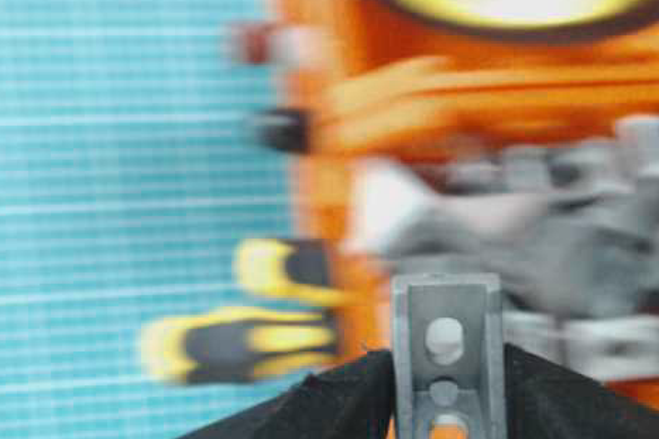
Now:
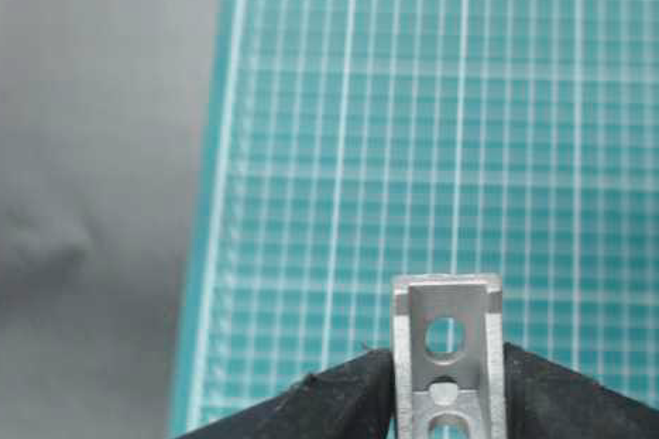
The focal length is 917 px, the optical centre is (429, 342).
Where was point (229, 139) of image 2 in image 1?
out of view
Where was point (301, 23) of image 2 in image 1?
out of view
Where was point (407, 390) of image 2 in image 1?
moved
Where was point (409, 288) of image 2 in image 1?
moved
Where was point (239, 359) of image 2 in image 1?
out of view
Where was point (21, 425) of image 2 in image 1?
out of view
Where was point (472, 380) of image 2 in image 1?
moved
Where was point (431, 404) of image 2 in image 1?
moved
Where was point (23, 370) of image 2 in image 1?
out of view
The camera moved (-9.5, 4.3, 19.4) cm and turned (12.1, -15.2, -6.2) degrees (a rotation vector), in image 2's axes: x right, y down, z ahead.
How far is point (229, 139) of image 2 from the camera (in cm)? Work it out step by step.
Same point in image 1: out of view, so can't triangulate
Estimated depth ≈ 37.8 cm
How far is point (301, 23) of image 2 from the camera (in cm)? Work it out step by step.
Same point in image 1: out of view, so can't triangulate
Estimated depth ≈ 38.8 cm
